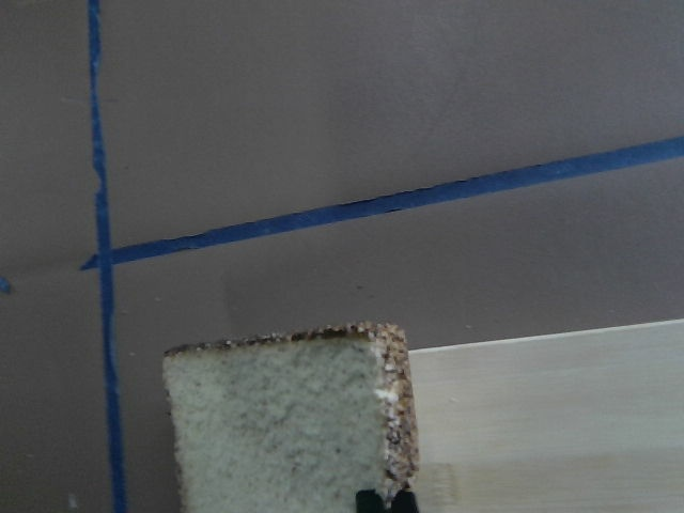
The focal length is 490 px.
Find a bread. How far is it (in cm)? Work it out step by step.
Position in the image: (293, 422)
Edges: (175, 441), (413, 410)
Apparent size = √((413 - 175)² + (441 - 410)²) = 240 px
Actual size ≈ 8.1 cm
Depth = focal length · actual size / apparent size = 490 · 8.1 / 240 = 16.5 cm
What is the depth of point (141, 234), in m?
0.322
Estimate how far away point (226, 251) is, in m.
0.305
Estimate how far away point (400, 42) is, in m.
0.295
